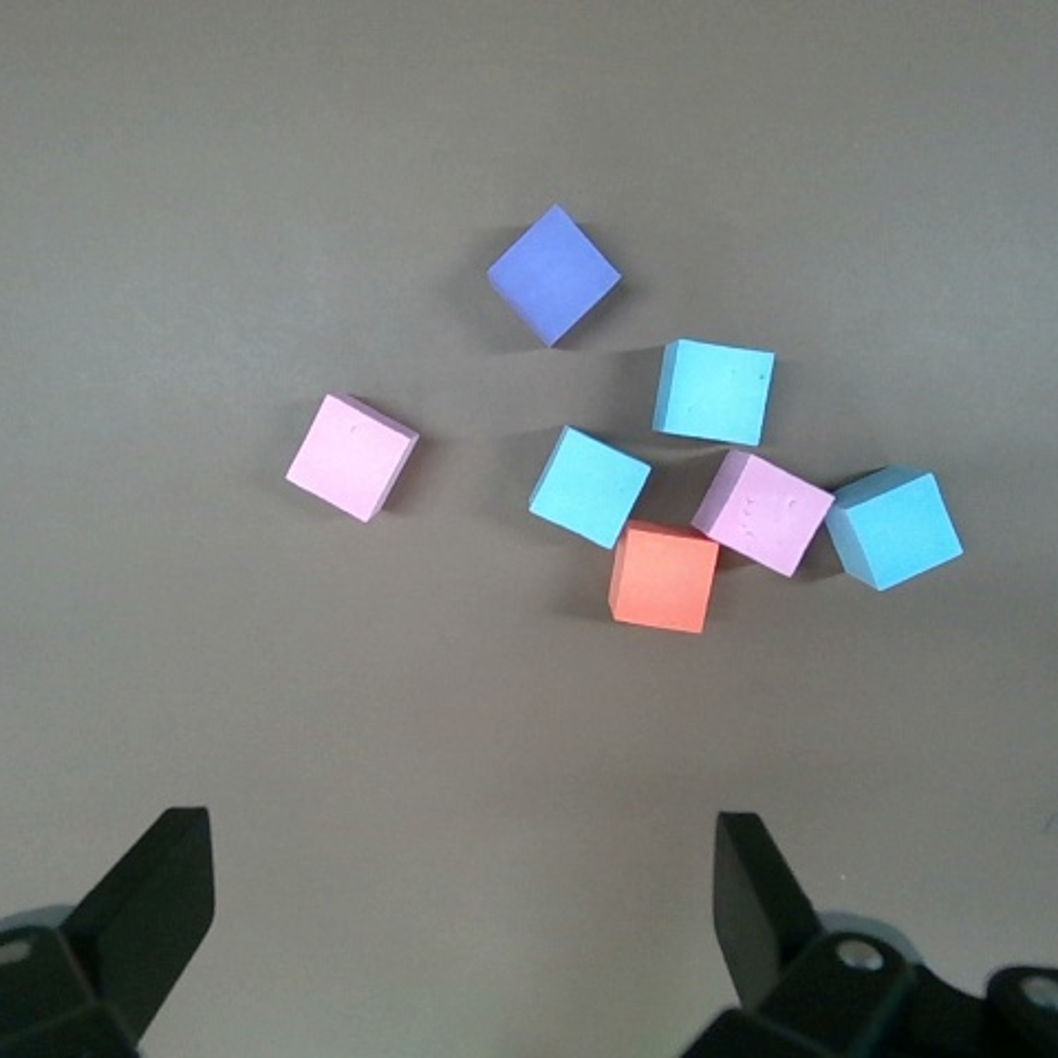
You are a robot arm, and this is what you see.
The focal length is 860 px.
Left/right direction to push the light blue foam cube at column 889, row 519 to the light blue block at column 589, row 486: left.
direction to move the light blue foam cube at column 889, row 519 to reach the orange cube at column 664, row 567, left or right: left
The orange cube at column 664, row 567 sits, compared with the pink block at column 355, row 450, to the right in the photo.
